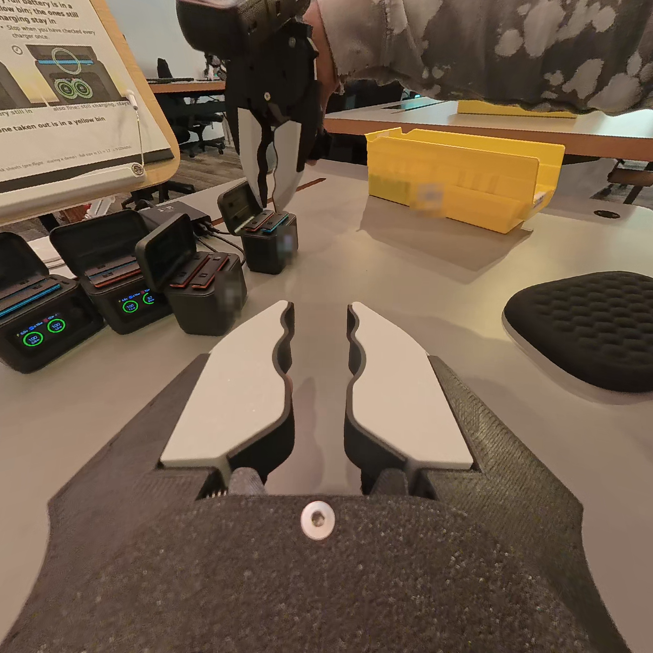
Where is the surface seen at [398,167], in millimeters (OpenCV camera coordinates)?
(122, -274, 489)

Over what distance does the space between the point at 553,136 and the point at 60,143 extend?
2.418 feet

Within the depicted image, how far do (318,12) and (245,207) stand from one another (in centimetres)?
18.3

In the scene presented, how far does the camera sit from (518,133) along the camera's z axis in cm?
54.2

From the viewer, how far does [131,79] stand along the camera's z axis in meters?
0.326

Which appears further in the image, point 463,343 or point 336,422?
point 463,343

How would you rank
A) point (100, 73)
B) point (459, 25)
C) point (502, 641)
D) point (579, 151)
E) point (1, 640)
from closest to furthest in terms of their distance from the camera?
point (502, 641) → point (1, 640) → point (459, 25) → point (100, 73) → point (579, 151)

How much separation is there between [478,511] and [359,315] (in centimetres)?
7.4

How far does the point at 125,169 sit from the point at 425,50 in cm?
32.0

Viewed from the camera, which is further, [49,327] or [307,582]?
[49,327]

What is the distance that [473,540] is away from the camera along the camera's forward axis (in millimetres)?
47

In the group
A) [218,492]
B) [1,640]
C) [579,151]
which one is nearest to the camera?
[218,492]

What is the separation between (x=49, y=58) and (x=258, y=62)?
22.6 centimetres

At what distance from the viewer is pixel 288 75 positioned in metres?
0.234

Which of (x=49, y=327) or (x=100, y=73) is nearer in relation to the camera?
(x=49, y=327)

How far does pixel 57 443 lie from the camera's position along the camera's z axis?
19.0 centimetres

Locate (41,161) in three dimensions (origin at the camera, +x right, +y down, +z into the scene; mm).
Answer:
(-278, -160, 270)

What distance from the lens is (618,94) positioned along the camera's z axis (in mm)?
238

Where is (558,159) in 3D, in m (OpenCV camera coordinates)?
(0.332, -0.239, 0.412)

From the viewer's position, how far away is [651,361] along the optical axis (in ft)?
0.720

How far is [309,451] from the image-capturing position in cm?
18.7

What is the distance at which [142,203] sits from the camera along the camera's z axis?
5.570 ft

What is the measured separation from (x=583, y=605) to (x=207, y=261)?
29.8cm
